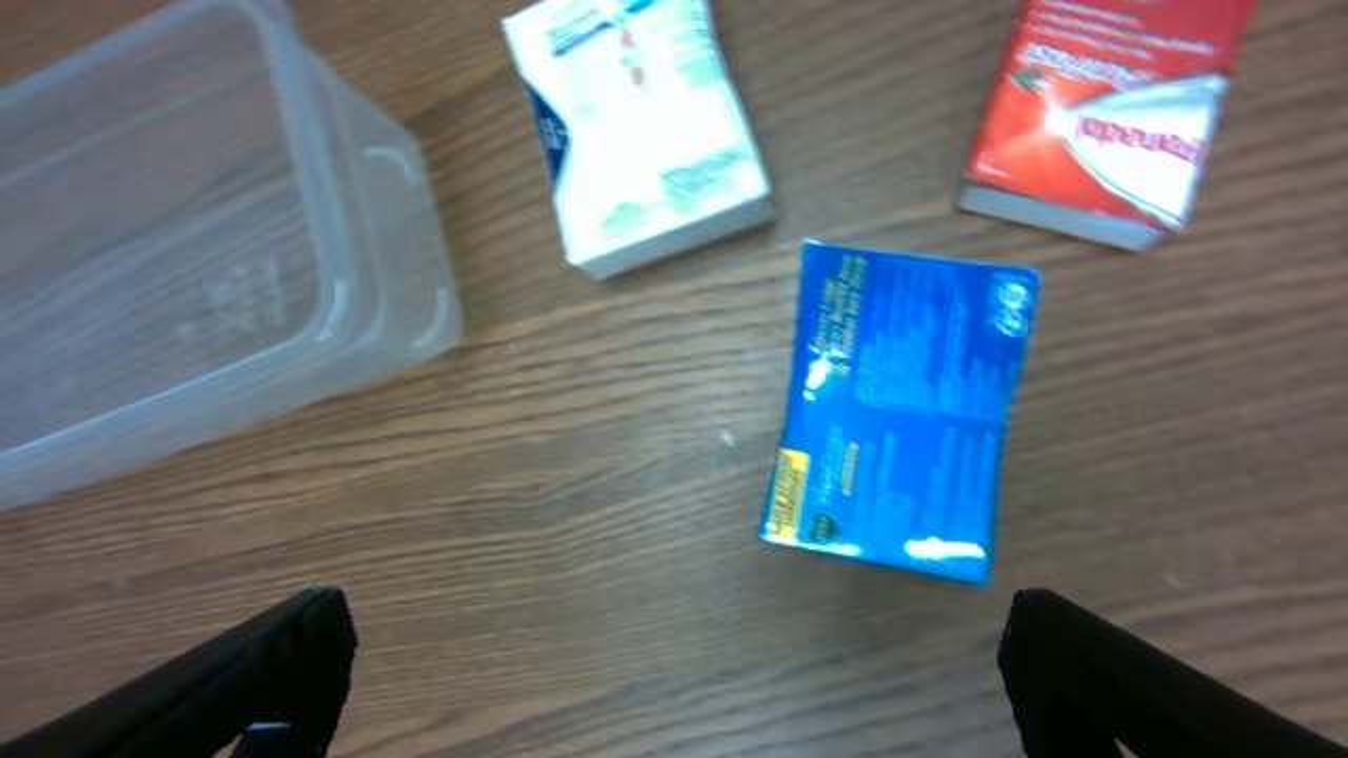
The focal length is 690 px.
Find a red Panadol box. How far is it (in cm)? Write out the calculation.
Position in the image: (1092, 144)
Opposite edges: (1002, 72), (1211, 136)
Apparent size = sqrt((1211 - 1002)^2 + (136 - 72)^2) = 219 px
Physical size: about 7.0 cm
Depth = focal length * physical size / apparent size = 690 * 7.0 / 219 = 22.1 cm
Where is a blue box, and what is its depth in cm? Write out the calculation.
Position in the image: (915, 323)
Opposite edges: (877, 563), (923, 257)
Apparent size = sqrt((923 - 877)^2 + (563 - 257)^2) = 309 px
Physical size: about 10.9 cm
Depth = focal length * physical size / apparent size = 690 * 10.9 / 309 = 24.3 cm
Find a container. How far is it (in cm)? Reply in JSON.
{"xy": [226, 281], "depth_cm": 34.2}
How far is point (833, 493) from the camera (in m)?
0.241
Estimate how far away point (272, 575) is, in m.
0.327
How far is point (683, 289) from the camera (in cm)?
29.0
